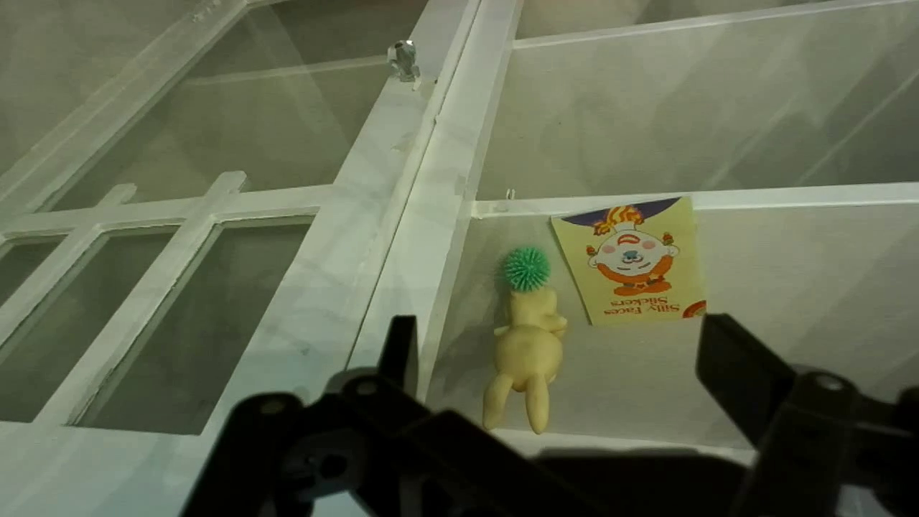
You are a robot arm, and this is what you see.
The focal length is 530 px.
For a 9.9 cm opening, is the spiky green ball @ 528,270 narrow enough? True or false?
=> true
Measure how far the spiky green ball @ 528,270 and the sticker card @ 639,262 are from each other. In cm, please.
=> approx. 9.4 cm
